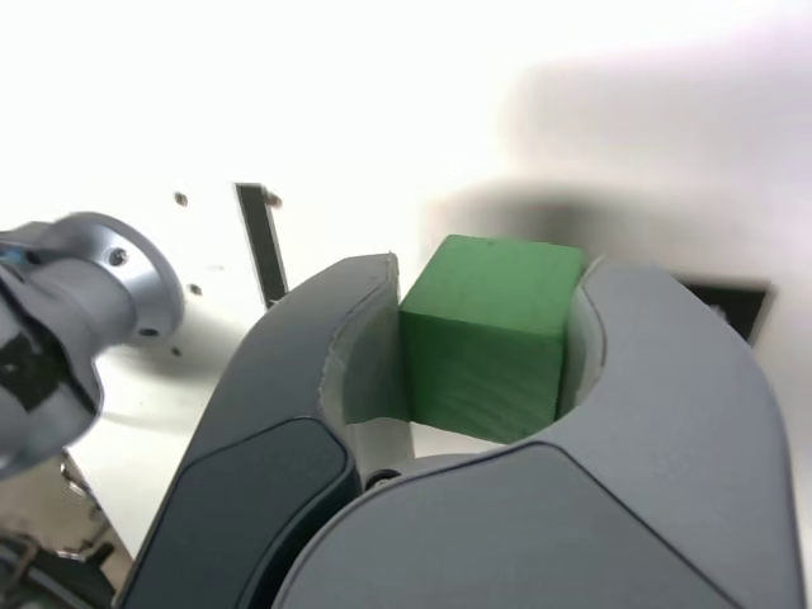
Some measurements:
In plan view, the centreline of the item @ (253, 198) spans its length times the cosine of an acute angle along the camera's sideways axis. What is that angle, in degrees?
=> approx. 85°
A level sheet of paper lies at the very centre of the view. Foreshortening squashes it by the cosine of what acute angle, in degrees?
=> approx. 36°
